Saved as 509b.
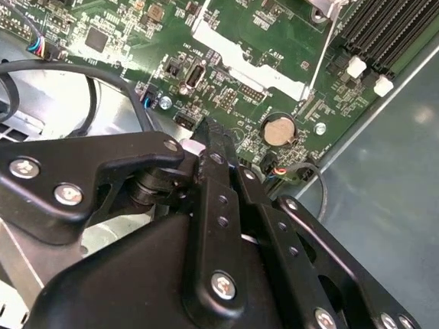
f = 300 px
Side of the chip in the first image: left.
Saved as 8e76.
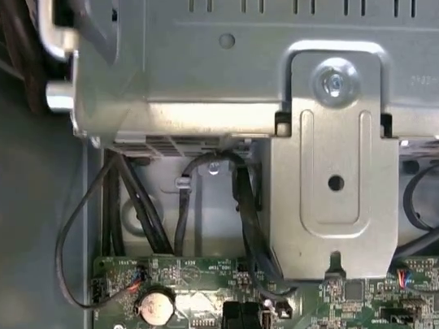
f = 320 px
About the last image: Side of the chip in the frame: right.
